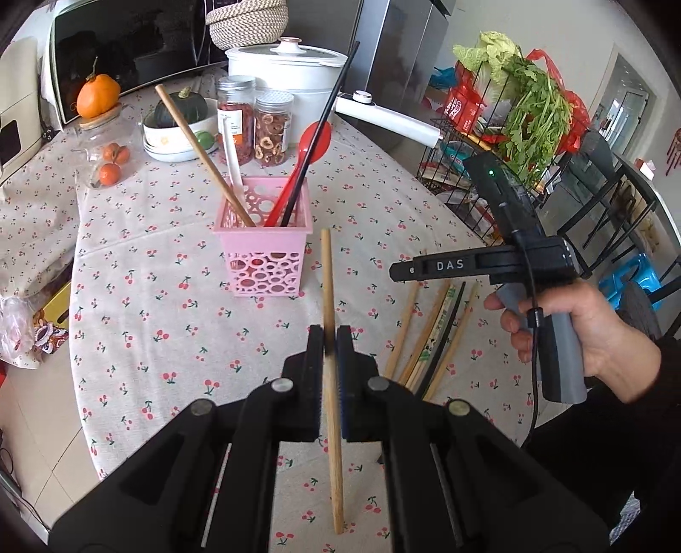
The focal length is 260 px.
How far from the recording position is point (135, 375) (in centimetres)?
18.4

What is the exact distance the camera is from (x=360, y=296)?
0.943ft

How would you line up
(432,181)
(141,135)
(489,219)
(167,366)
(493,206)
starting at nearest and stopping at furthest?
(493,206) < (167,366) < (141,135) < (489,219) < (432,181)

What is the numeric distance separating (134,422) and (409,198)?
1.593ft

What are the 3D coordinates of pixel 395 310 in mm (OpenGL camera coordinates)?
(74, -47, -283)

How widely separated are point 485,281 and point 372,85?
586mm

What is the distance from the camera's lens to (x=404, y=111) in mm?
987

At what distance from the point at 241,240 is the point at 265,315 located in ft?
0.297

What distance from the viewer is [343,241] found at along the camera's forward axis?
0.334 m

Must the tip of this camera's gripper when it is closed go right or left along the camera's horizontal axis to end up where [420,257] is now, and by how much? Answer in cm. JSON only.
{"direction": "right", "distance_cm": 7.1}

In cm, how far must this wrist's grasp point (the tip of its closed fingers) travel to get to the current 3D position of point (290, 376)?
4.8

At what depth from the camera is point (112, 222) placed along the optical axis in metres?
0.276

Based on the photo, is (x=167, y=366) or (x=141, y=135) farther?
(x=141, y=135)

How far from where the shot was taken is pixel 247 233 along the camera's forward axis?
7.44 inches

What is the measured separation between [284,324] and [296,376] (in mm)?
172

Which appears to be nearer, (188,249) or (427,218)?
(188,249)

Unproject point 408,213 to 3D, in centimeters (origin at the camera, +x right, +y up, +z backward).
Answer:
(12.6, 8.6, -39.6)

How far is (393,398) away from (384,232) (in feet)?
1.005

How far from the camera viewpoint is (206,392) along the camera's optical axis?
195mm

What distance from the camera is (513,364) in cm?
25.0

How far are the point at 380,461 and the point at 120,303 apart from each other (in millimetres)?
310

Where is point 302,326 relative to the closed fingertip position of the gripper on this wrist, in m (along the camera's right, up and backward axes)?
(-0.026, -0.023, -0.124)

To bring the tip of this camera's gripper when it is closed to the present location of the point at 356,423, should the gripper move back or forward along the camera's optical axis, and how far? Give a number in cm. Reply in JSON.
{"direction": "back", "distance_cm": 6.3}

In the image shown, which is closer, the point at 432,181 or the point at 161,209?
the point at 161,209

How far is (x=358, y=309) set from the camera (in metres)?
0.277

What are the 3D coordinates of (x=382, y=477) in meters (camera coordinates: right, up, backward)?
(0.047, -0.184, -0.170)

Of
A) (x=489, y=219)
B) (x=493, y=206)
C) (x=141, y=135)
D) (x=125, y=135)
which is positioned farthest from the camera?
(x=489, y=219)
